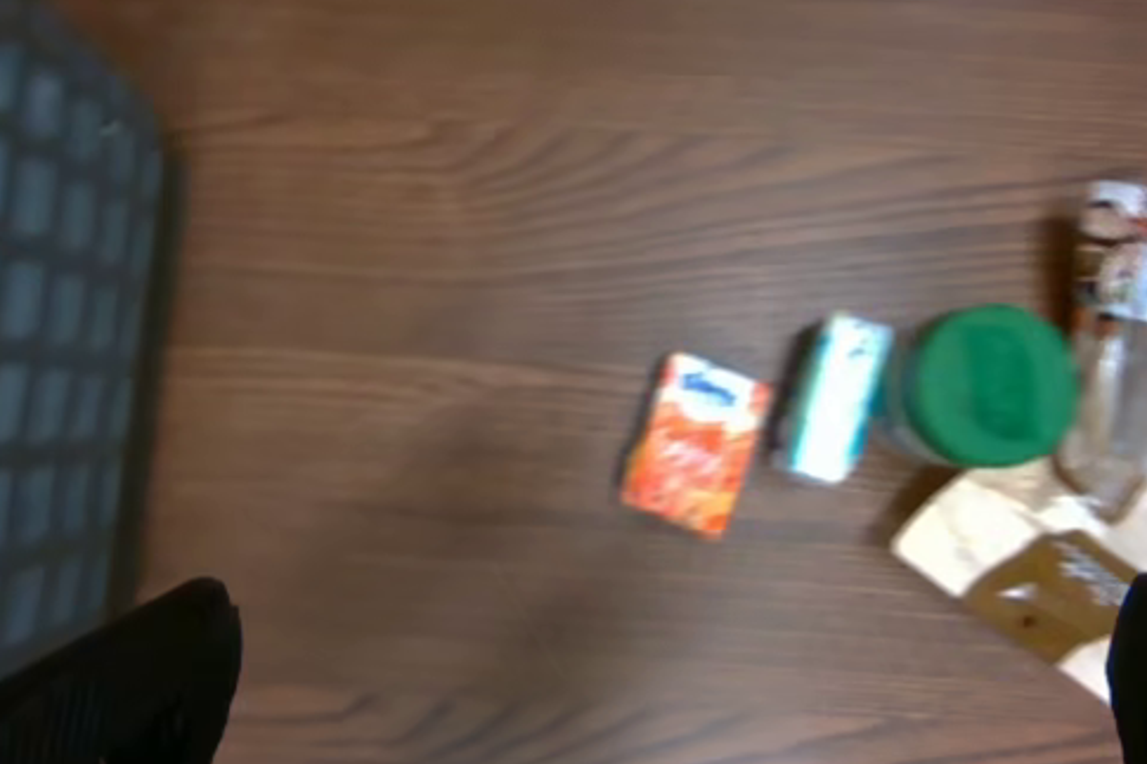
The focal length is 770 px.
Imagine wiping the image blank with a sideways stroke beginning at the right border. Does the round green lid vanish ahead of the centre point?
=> yes
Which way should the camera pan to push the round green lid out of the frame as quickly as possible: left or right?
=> left
